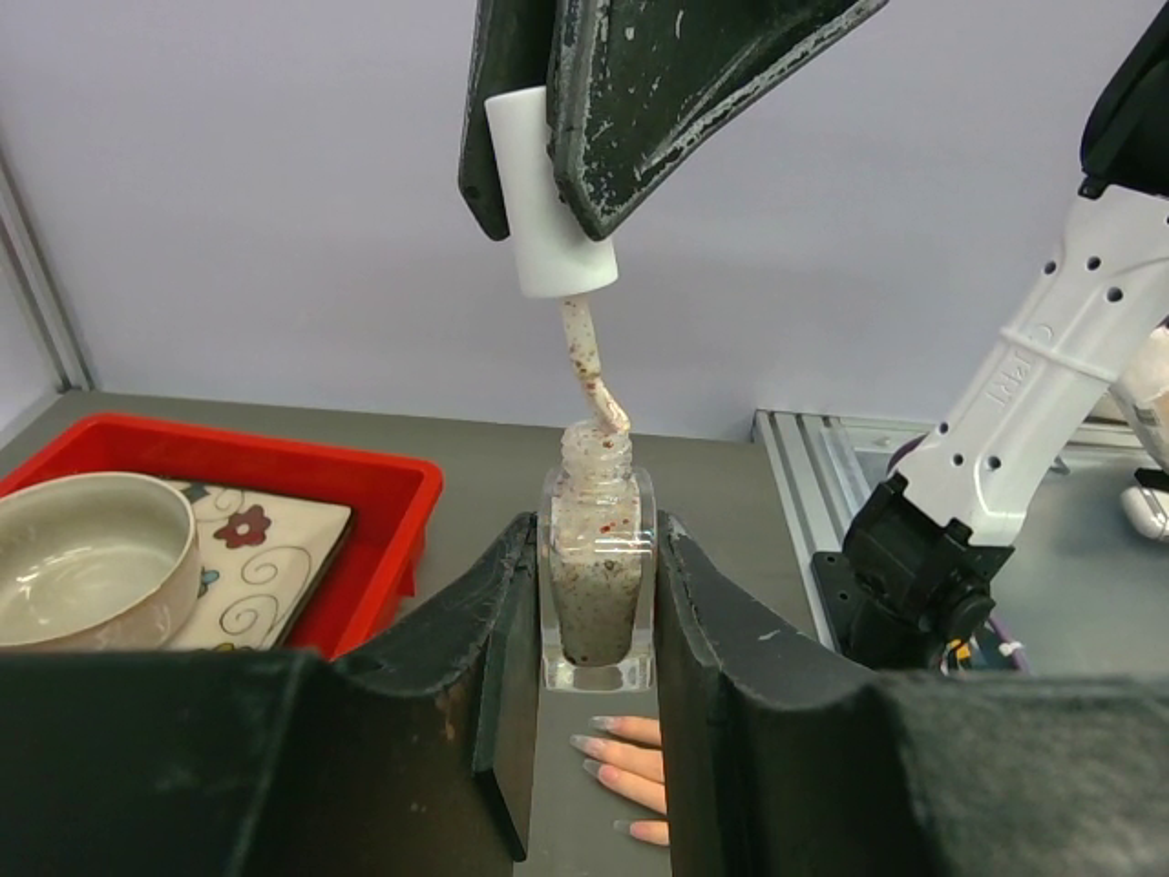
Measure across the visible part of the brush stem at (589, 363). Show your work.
Physical size ≈ 2.5 cm
Opposite edges: (566, 298), (614, 432)
Size in pixels = √((614 - 566)² + (432 - 298)²) = 142 px
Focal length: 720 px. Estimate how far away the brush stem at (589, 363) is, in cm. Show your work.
Distance = focal length × physical size / size in pixels = 720 × 2.5 / 142 = 12.7 cm
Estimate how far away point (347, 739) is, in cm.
4.4
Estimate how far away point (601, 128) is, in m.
0.101
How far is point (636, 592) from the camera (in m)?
0.120
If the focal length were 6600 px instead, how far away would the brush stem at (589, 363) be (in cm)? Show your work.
Distance = focal length × physical size / size in pixels = 6600 × 2.5 / 142 = 116.2 cm
